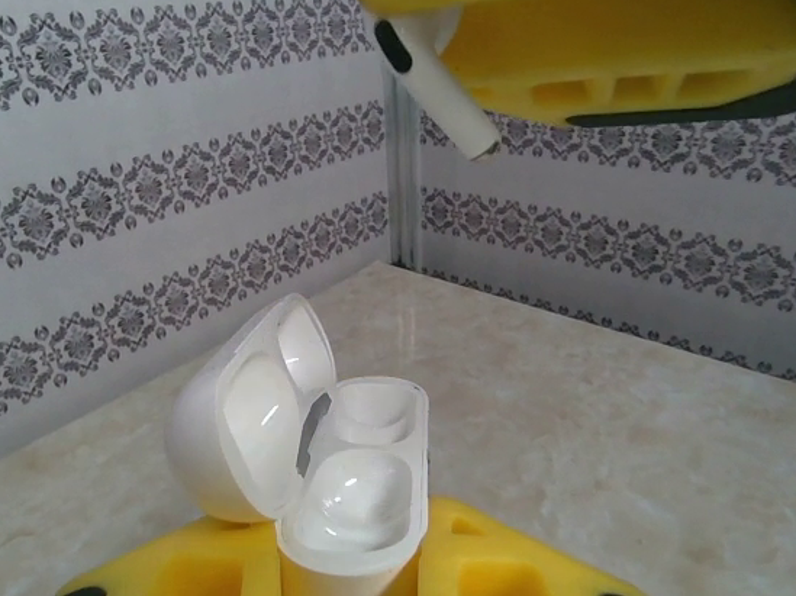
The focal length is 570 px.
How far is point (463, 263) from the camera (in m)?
0.883
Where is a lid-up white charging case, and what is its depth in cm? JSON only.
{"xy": [306, 451], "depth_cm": 9.1}
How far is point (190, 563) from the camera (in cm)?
6.9
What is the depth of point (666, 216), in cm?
65.2
